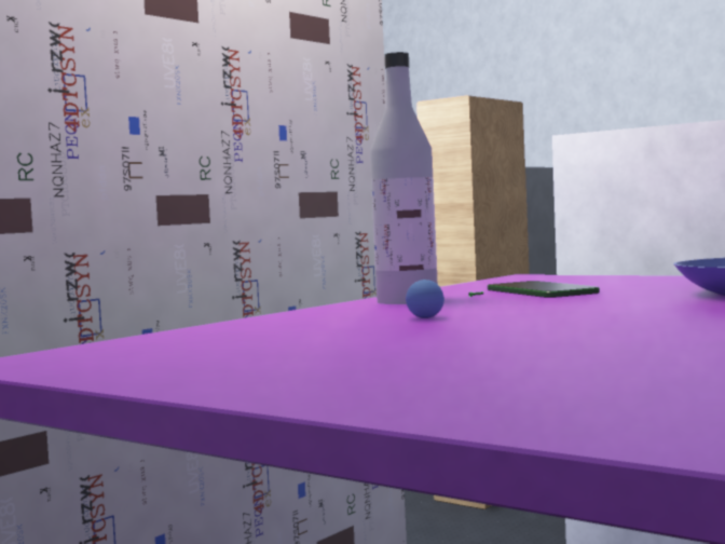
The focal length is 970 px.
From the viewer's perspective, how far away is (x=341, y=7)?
160.1 centimetres

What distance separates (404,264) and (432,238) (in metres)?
0.05

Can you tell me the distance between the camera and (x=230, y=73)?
1.41 metres

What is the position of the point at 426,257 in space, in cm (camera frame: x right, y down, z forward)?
(7.7, -1.7, 116.0)

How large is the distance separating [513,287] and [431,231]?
139mm

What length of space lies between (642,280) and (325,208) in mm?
521

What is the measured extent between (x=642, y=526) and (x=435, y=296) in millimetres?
574

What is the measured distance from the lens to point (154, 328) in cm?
130.5

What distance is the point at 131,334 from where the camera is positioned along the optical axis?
127.5 centimetres

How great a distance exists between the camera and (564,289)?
115.2 cm

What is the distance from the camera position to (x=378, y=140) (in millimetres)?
1161

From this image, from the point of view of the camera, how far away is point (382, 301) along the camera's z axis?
3.843 ft

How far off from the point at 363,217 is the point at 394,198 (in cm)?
49.9

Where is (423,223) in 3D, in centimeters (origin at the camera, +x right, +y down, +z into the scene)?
(7.3, -5.7, 115.5)

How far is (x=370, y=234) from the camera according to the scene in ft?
5.45

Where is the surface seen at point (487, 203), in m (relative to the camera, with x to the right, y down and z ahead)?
(0.336, -0.185, 2.603)

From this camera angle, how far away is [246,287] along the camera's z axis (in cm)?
143.6
